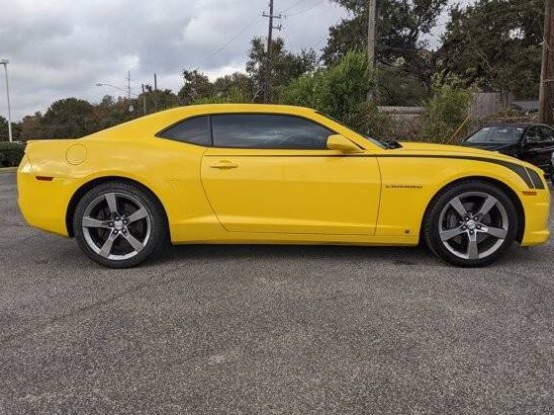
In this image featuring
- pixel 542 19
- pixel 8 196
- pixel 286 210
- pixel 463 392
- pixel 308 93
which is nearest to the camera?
pixel 463 392

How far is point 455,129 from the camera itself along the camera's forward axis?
15231 millimetres

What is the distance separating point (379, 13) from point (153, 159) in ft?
133

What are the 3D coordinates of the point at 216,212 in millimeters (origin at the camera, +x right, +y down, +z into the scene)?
(-487, 44, 4336)

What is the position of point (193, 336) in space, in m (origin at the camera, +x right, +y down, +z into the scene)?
(-0.47, 0.72, 3.02)

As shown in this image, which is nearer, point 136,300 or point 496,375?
point 496,375

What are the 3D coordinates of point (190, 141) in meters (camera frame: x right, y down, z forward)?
(-0.71, -0.54, 4.43)

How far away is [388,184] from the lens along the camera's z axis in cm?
425

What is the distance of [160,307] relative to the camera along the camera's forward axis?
3472 millimetres

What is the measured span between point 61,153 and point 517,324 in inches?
141

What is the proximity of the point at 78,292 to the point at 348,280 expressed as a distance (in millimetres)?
1929

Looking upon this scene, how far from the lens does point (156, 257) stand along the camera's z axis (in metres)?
4.66

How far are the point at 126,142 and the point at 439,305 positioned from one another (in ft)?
8.94

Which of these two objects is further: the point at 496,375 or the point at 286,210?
the point at 286,210

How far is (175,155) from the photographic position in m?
4.34

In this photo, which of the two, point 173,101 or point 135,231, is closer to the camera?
point 135,231

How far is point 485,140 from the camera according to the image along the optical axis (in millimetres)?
11364

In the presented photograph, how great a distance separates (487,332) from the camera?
9.98 feet

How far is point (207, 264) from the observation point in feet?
14.7

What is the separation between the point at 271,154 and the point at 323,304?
1388 millimetres

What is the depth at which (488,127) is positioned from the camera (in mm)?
11857

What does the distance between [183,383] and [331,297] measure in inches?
54.9

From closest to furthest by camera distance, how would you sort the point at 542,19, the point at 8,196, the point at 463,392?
the point at 463,392, the point at 8,196, the point at 542,19
